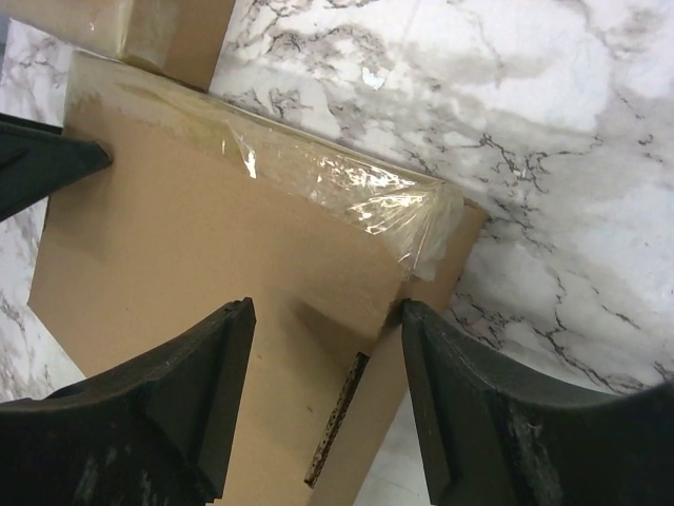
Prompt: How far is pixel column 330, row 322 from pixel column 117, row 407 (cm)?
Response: 9.3 cm

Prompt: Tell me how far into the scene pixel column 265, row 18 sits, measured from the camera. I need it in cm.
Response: 25.2 cm

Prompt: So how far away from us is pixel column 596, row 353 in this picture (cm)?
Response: 15.9 cm

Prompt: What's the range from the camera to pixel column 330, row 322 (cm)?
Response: 15.1 cm

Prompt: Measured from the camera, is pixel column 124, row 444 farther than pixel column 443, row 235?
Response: no

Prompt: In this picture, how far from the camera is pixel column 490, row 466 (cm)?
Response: 6.3 cm

